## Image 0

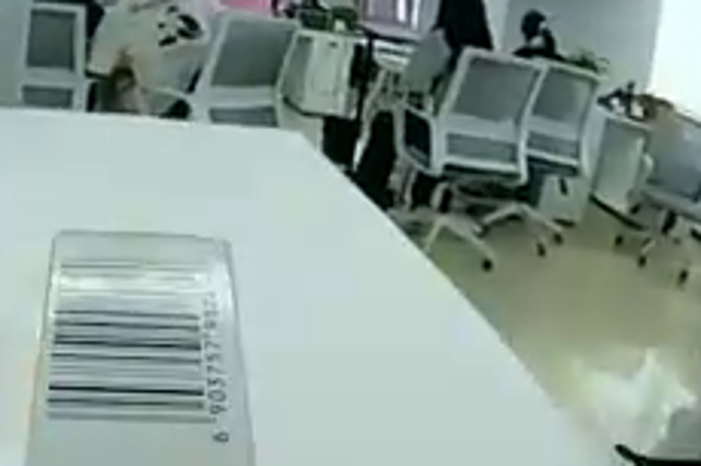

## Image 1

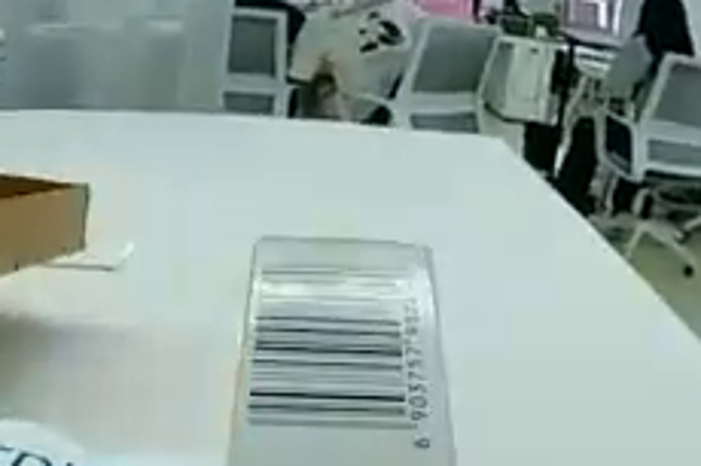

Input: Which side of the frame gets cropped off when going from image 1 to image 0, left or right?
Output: Left
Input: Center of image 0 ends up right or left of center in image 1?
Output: Right
